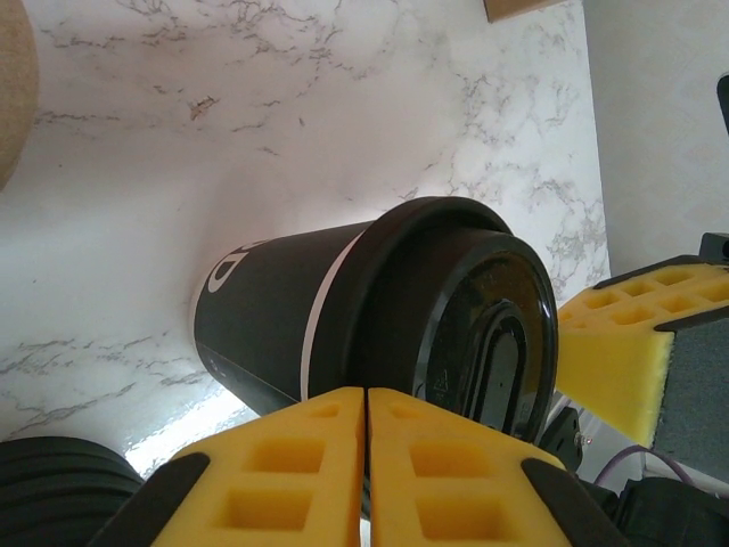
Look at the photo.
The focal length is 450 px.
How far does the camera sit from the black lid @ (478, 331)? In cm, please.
11.1cm
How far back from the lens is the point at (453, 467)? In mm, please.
70mm
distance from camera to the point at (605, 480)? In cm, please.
52.2cm
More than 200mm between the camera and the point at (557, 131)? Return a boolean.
True
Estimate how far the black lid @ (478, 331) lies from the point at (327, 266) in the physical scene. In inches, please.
1.6in
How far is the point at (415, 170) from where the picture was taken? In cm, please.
27.0cm
